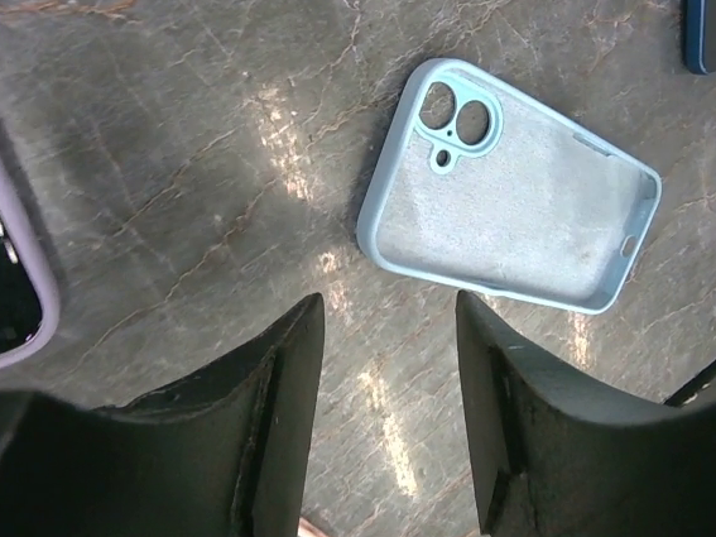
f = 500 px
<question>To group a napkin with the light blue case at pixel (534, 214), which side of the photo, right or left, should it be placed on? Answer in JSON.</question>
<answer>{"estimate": "right"}</answer>
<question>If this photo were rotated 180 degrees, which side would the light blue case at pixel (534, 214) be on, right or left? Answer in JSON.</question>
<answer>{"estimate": "left"}</answer>
